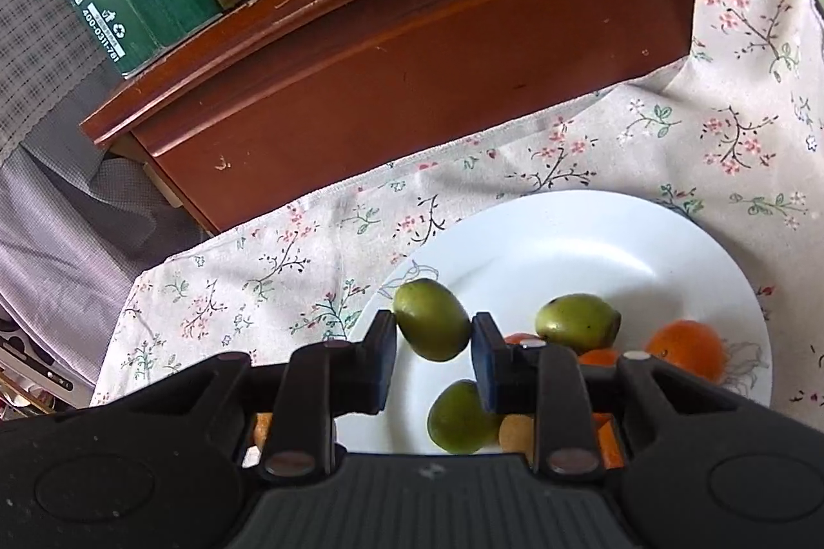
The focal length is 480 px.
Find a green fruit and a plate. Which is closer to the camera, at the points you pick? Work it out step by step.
Green fruit: pixel (430, 319), depth ≈ 14.0 cm
Plate: pixel (566, 246), depth ≈ 24.1 cm
Comparison: 14.0 < 24.1
Closer to the camera: green fruit
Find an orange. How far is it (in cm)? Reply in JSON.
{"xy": [688, 346], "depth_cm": 15.4}
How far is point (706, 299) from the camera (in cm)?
18.3
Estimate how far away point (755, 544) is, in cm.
3.5
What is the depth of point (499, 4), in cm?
26.3
